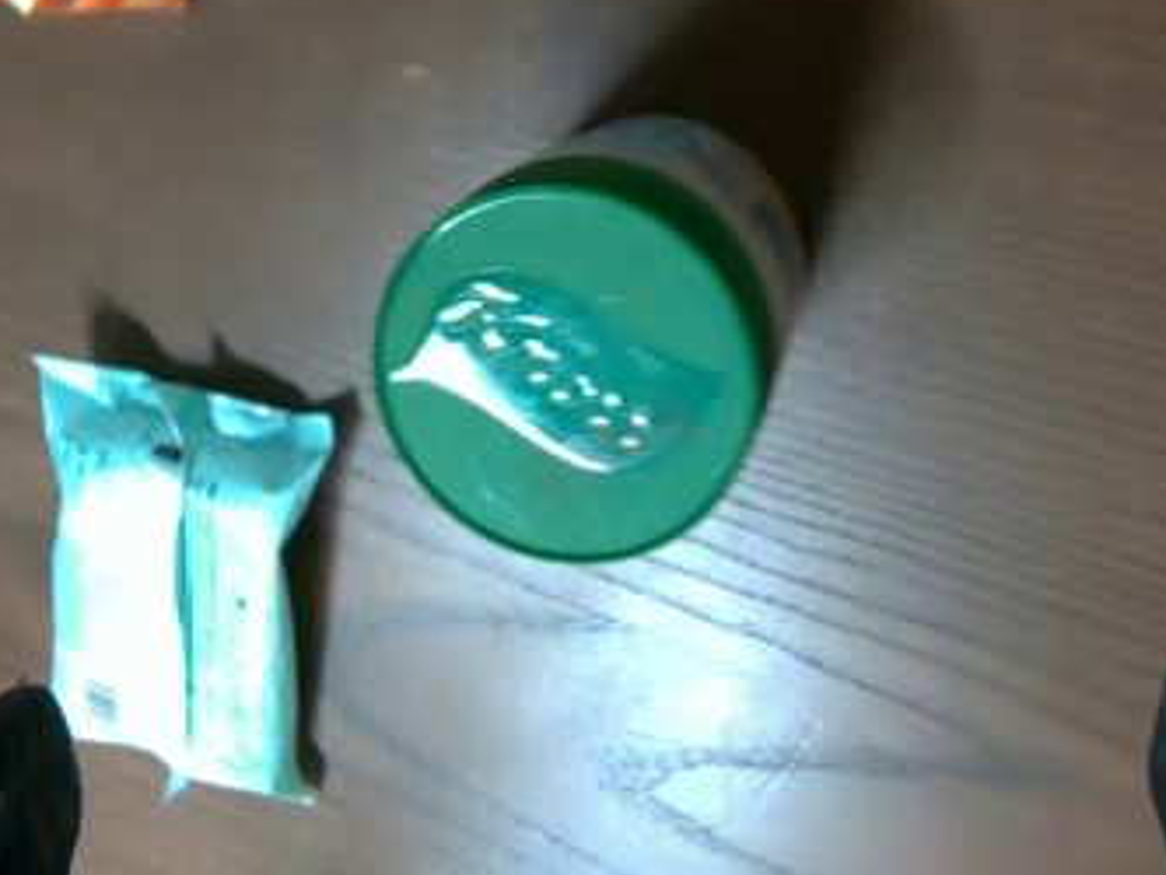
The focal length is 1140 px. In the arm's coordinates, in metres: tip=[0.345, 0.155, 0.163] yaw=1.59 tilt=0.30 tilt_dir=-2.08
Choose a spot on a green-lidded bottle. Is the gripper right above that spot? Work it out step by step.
Green-lidded bottle: at (593, 292)
Spot straight below the gripper: (738, 420)
Offset right in the image ~ -0.023 m
Offset up in the image ~ 0.018 m
Image right, in the arm's axes = (cos(yaw), sin(yaw)) = (cos(1.59), sin(1.59)) = (-0.019, 1.000)
Image up, in the arm's axes = (-sin(yaw), cos(yaw)) = (-1.000, -0.019)
Move = offset right * image right + offset up * image up = -0.023 * (-0.019, 1.000) + 0.018 * (-1.000, -0.019) = (-0.018, -0.023) m
Target = tip + move = (0.345, 0.155) + (-0.018, -0.023) = (0.327, 0.132) m
Length of the move = sqrt((-0.018)**2 + (-0.023)**2) = 0.029 m
Lined up (within 0.02 m)? 0.029 >= 0.02, so no
